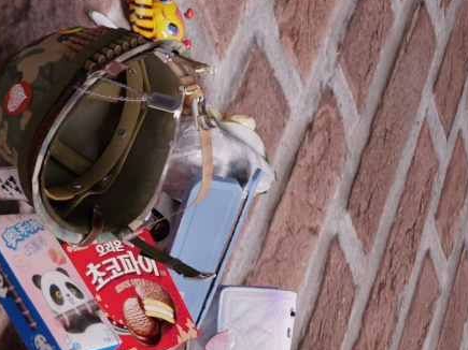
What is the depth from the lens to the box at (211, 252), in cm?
110.6
